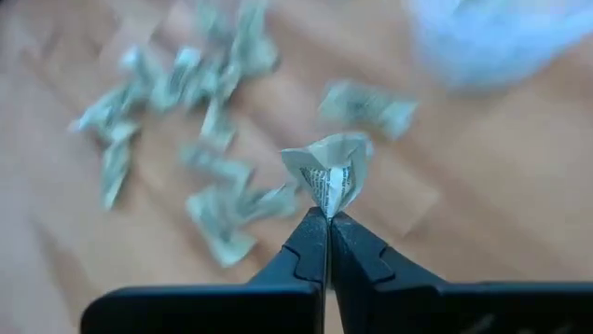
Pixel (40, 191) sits 0.30 metres from the camera.
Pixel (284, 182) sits 0.22 metres from the camera.
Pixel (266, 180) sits 0.22 metres from the camera.
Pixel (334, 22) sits 0.23 metres from the camera.
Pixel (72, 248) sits 0.27 metres from the camera.
